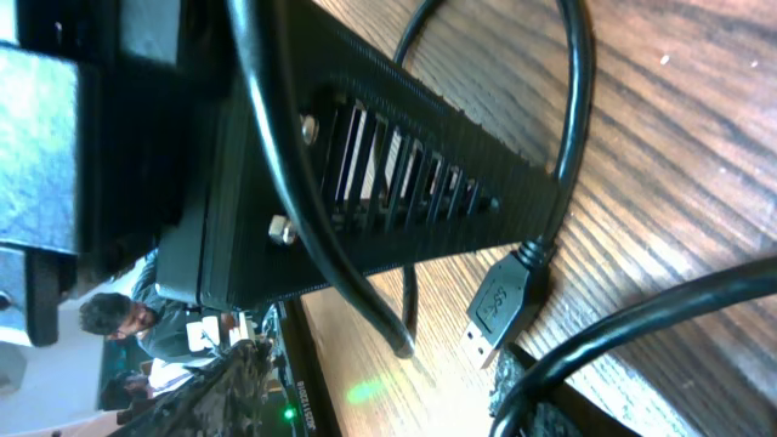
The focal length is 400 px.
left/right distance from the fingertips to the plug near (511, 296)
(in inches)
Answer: Right: 1.4 in.
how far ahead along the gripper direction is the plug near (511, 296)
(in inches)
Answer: 0.7 in.
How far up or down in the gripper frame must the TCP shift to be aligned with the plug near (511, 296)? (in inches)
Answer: Up: 0.2 in.
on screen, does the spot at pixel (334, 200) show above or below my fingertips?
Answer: Above.
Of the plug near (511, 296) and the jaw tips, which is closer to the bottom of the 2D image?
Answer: The jaw tips.
